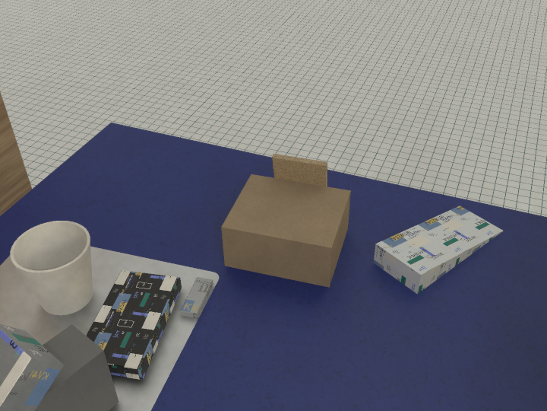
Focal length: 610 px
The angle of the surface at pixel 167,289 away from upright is 90 degrees.
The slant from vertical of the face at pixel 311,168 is 12 degrees.
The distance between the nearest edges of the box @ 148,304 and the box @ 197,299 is 11 mm.
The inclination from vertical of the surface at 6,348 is 55 degrees.
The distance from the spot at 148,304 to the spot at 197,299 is 55 mm.
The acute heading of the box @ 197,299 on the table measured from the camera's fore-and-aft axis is 15 degrees.
